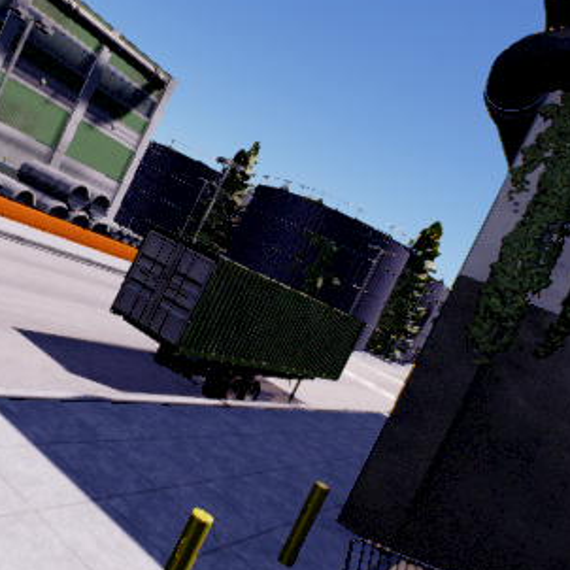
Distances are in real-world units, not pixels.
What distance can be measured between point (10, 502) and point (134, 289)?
8244mm

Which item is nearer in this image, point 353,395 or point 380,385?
point 353,395

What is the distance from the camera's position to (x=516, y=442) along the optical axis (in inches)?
439

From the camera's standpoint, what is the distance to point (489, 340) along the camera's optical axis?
11091mm

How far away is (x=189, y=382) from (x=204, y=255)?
4.97 metres

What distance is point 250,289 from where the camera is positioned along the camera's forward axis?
15256 millimetres

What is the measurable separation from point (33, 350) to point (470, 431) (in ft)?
28.8

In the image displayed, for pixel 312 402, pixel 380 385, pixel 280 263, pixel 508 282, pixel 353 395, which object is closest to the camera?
pixel 508 282

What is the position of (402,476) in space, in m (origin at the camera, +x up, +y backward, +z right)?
(-3.26, -11.22, 1.89)

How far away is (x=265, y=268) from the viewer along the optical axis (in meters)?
63.9

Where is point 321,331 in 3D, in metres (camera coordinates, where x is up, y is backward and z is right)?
(-1.44, -20.22, 0.99)

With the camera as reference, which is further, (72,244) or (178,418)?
(72,244)

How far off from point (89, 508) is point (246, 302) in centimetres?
855

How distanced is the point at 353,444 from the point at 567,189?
10433 millimetres

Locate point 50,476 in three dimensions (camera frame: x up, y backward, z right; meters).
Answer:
(-2.41, -7.36, -2.99)

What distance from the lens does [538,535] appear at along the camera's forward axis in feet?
35.5

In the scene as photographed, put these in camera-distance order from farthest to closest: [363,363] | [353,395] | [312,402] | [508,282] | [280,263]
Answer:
1. [280,263]
2. [363,363]
3. [353,395]
4. [312,402]
5. [508,282]

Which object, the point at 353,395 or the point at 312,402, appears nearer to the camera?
the point at 312,402

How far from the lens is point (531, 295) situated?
11460 millimetres

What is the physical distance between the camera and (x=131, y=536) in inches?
279

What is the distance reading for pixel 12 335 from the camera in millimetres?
12843

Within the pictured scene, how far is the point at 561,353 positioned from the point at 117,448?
7.45m

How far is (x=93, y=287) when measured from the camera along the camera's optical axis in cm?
2450
